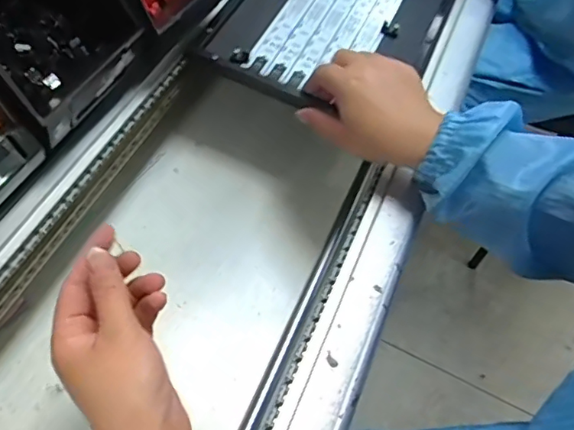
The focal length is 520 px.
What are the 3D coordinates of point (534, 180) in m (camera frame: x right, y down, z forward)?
(0.188, -0.026, 0.439)

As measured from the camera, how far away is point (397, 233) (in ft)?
1.549

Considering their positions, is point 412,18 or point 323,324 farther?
point 412,18

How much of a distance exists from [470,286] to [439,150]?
2.947ft

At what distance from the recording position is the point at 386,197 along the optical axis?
492mm

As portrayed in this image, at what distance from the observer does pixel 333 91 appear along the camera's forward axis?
491mm

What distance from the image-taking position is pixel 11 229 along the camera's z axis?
39.0 centimetres

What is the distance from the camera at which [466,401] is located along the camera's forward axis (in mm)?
1220

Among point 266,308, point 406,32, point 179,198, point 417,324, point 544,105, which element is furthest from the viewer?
point 417,324

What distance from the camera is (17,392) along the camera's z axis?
0.431 meters

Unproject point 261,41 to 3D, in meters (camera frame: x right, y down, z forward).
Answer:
(-0.032, -0.197, 0.603)

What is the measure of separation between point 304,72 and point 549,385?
1011 mm

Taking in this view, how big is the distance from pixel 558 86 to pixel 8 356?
3.061 feet

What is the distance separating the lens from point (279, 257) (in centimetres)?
55.2

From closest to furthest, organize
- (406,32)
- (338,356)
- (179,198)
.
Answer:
1. (338,356)
2. (179,198)
3. (406,32)

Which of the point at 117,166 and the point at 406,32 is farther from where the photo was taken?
the point at 406,32

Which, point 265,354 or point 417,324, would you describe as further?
point 417,324

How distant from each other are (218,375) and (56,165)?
24.2 centimetres

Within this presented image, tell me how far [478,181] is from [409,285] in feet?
2.819

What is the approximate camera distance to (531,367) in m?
1.254

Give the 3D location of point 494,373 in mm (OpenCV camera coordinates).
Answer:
(458, 361, 1248)

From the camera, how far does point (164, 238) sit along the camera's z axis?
0.558 m

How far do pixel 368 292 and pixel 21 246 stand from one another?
0.937 feet
